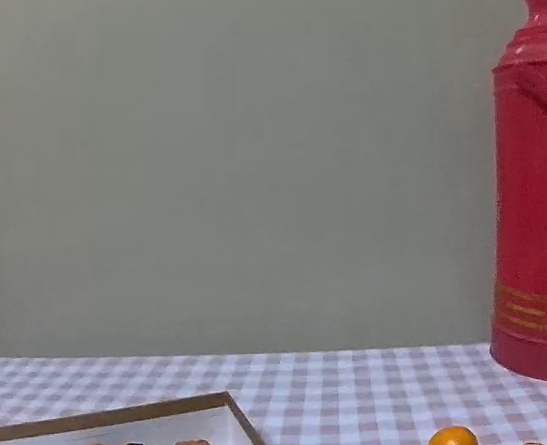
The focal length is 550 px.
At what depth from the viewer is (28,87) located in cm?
63.0

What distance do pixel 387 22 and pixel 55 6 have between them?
1.318ft

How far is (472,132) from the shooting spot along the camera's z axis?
1.873ft

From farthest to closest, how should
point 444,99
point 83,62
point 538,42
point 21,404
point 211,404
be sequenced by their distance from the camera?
point 83,62, point 444,99, point 21,404, point 538,42, point 211,404

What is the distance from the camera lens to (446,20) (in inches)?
22.16

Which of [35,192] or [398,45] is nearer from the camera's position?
[398,45]

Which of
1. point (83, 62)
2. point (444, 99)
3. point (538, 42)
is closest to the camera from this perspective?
point (538, 42)

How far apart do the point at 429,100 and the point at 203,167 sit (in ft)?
0.85

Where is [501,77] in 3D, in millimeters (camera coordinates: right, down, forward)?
(205, -141, 466)

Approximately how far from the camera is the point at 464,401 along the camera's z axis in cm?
42.1

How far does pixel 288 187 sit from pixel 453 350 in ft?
0.82

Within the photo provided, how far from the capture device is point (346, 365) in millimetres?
526

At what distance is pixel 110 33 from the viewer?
2.006 feet

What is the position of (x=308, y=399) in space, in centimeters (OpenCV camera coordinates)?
(3.0, 15.3, 45.8)

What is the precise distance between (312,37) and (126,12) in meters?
0.22

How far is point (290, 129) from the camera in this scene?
0.60 metres

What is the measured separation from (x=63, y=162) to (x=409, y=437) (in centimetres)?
50.1

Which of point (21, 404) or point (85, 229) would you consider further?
point (85, 229)

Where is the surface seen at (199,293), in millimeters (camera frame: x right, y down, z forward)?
(-86, 81, 627)

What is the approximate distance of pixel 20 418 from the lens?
1.458 feet

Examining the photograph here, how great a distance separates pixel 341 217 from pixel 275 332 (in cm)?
15.1

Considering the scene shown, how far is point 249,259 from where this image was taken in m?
0.61
